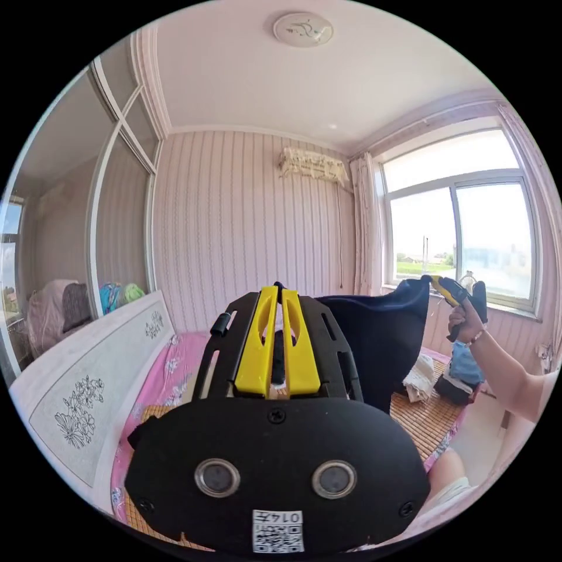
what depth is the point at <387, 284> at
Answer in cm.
Roughly 206.4 cm.
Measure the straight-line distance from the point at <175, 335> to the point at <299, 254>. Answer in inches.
Roughly 71.3 in.
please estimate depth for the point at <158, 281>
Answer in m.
Maybe 1.521 m.
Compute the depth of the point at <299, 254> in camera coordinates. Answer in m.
Around 2.081 m.
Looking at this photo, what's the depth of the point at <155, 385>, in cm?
The point at <155, 385> sits about 81.3 cm away.
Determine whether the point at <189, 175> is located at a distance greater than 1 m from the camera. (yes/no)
Yes.
